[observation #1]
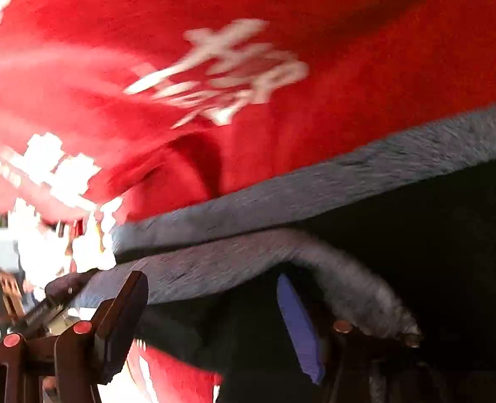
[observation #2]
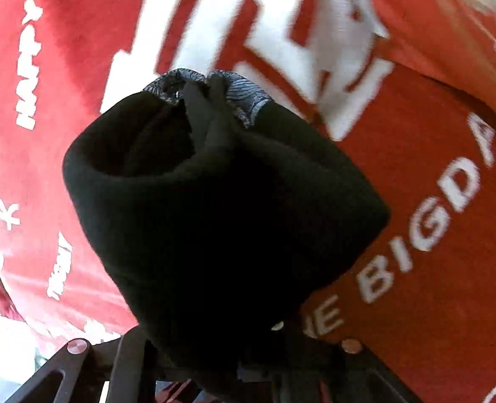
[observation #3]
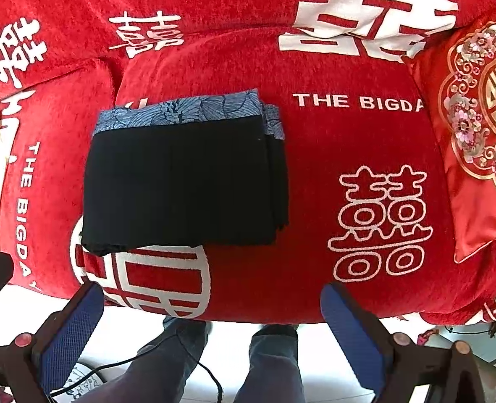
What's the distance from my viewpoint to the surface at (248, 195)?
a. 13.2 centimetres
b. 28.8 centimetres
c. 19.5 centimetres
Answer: b
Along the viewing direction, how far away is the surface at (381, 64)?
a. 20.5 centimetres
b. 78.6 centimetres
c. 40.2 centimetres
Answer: c
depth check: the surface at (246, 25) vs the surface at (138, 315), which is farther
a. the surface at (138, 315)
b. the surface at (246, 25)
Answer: a
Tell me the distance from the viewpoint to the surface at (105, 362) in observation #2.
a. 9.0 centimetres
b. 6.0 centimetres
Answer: b
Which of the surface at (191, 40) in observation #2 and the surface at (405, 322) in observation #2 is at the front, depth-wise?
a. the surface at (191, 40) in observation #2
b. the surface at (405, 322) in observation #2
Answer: b
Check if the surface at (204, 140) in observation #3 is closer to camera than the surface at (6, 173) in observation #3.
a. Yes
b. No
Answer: a
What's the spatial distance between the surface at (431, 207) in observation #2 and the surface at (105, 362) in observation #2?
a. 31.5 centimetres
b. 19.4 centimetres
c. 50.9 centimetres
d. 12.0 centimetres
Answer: b
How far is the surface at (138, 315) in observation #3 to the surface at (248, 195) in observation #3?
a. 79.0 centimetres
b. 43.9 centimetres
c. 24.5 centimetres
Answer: a
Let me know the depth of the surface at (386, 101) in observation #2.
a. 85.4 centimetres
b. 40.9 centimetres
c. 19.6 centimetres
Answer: c
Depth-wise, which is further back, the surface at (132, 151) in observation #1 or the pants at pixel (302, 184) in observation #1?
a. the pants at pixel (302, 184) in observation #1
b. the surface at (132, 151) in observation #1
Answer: b
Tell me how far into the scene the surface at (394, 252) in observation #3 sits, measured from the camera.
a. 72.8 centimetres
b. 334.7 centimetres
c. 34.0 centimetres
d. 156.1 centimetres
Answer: c
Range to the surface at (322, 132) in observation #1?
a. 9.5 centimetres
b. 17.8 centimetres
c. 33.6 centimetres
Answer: b
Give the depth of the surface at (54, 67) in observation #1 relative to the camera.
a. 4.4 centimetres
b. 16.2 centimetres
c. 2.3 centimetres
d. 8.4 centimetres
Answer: b
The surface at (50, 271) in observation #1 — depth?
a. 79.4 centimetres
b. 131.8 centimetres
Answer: a
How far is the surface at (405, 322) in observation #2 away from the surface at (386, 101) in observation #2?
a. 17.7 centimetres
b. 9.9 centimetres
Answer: a
